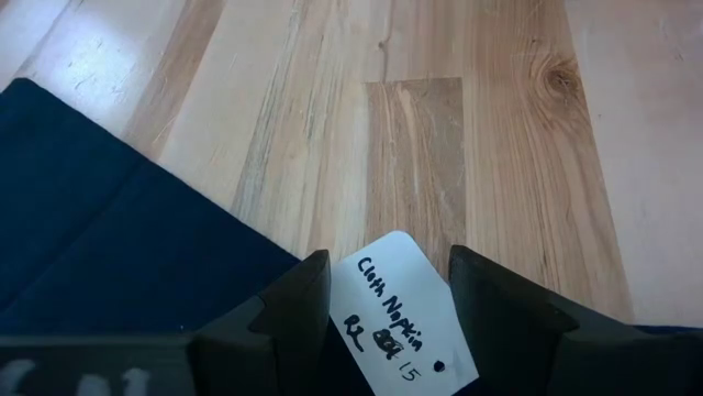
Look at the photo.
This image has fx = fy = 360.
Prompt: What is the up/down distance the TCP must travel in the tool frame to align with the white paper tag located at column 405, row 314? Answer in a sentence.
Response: Move 0.9 centimeters down.

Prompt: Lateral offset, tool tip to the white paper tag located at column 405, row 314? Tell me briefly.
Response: 0.4 centimeters to the right, roughly.

